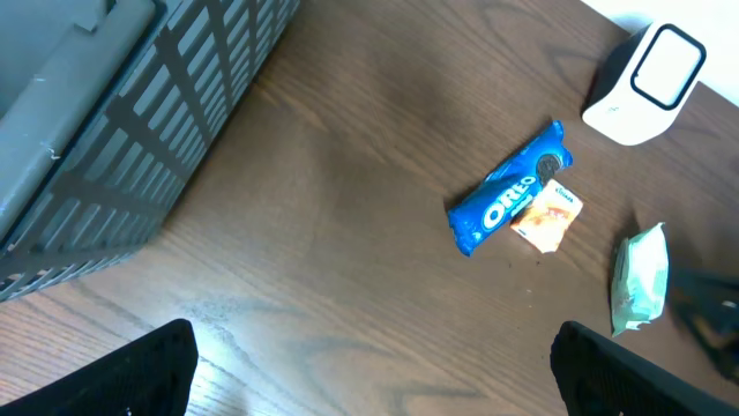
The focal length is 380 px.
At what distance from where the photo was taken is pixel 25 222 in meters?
0.141

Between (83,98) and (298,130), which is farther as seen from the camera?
(298,130)

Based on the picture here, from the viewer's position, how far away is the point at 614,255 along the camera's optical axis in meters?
0.477

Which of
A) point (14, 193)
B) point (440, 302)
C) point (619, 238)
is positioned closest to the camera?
point (14, 193)

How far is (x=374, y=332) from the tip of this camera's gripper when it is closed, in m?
0.313

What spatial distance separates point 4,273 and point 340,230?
0.899 ft

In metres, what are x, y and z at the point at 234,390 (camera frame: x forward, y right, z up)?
(0.355, -0.130, -0.172)

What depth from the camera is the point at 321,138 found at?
0.405 meters

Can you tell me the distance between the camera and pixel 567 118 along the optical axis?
48.6 cm

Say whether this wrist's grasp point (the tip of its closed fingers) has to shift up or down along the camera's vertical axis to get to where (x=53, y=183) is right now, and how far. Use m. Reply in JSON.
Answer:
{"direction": "up", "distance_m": 0.044}

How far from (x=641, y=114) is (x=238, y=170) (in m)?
0.462

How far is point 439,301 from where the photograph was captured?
1.358ft

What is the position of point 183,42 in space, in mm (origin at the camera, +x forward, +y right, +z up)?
(181, -92, 81)

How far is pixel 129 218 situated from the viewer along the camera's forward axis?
25.4 cm

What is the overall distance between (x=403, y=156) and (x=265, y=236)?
6.85 inches

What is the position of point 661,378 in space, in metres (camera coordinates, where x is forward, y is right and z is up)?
(0.064, 0.050, -0.029)

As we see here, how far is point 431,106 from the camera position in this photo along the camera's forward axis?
1.446 feet

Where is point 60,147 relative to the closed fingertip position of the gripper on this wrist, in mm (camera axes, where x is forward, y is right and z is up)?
(38, -111, 56)

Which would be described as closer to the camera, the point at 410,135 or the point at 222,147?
the point at 222,147

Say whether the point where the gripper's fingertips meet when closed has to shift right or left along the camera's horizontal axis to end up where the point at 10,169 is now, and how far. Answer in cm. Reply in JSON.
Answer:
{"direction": "left", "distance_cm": 12.1}

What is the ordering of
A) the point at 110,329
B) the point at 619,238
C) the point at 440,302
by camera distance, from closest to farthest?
the point at 110,329
the point at 440,302
the point at 619,238

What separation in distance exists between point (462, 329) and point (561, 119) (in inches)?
11.68

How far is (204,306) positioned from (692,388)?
1.215 feet

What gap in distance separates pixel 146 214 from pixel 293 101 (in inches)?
7.48

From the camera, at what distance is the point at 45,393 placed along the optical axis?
6.1 cm

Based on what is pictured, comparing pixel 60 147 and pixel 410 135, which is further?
pixel 410 135

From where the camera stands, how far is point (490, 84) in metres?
0.463
